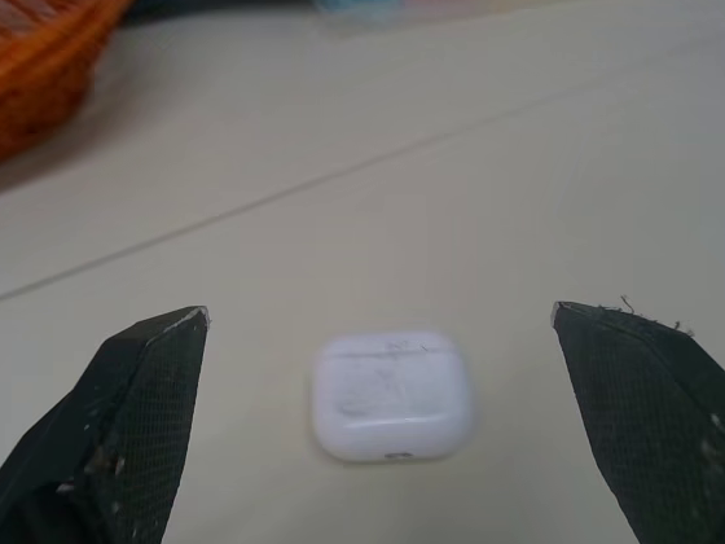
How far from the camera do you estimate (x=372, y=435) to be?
15.2 centimetres

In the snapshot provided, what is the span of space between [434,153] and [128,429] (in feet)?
0.85

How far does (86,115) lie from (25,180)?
0.08 metres

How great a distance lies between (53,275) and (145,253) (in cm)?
4.2

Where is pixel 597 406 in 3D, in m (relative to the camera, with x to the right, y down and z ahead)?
(0.040, 0.023, 0.088)

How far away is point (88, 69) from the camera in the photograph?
0.33 m

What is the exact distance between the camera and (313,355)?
180 millimetres

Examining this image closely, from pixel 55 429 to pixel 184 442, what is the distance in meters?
0.03

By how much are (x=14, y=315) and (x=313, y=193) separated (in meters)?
0.15

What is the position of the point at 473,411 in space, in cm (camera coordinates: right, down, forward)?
(3.4, 4.3, 15.9)

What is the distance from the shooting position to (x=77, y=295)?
0.22 m

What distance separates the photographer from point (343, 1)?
463mm

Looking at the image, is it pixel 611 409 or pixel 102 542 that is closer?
pixel 102 542

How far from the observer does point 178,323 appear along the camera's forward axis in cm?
8.5

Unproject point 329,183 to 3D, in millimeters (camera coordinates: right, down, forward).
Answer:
(-18, -48, 277)

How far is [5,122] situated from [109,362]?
0.937ft

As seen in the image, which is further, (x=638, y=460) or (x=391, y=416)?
(x=391, y=416)

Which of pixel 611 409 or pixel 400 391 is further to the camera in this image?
pixel 400 391

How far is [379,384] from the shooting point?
0.543 ft

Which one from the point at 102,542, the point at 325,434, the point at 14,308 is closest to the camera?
the point at 102,542

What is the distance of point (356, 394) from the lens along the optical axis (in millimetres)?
163

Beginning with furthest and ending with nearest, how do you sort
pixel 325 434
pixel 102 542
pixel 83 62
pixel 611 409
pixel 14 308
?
pixel 83 62, pixel 14 308, pixel 325 434, pixel 611 409, pixel 102 542

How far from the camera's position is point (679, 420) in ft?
0.22
